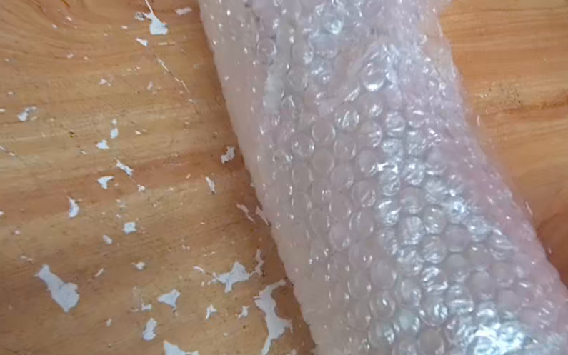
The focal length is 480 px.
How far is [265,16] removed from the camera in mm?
216

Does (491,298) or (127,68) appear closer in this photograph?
(491,298)

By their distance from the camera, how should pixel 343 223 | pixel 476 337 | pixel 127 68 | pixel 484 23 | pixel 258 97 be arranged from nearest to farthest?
1. pixel 476 337
2. pixel 343 223
3. pixel 258 97
4. pixel 127 68
5. pixel 484 23

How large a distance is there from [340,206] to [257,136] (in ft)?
0.17

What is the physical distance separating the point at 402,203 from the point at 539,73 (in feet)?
1.13

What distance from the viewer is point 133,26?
0.26 meters

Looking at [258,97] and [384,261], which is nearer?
[384,261]

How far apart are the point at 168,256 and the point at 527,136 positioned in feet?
1.07

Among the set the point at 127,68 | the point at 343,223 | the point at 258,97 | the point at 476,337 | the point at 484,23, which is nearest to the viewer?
the point at 476,337

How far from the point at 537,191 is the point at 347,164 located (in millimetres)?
256

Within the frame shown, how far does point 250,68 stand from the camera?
0.22m

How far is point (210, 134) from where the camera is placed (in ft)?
0.84

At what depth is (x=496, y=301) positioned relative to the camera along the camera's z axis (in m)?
0.17

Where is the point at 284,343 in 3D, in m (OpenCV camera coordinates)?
(0.001, 0.076, 0.229)

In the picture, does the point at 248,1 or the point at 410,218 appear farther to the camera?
the point at 248,1

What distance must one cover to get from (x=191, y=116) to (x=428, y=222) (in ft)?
0.43

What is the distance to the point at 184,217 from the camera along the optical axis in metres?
0.23

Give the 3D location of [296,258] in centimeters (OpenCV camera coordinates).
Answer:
(0.6, 3.4, 21.2)

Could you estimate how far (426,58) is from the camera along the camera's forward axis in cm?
21.4

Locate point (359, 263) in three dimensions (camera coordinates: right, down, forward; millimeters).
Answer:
(31, 33, 190)

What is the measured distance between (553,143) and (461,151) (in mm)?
276

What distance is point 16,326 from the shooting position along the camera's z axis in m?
0.18

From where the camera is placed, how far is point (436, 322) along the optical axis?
175 millimetres
